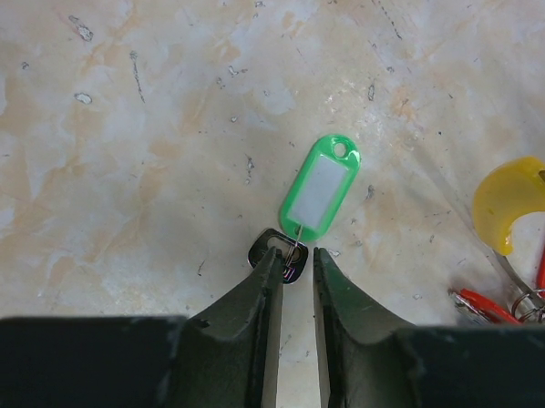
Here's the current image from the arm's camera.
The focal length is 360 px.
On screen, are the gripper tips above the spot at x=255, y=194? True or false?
False
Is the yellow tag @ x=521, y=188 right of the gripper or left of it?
Right
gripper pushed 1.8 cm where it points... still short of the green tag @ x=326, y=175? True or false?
True
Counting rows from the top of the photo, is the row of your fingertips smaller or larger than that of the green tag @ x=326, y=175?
Larger
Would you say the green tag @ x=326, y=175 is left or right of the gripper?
Right
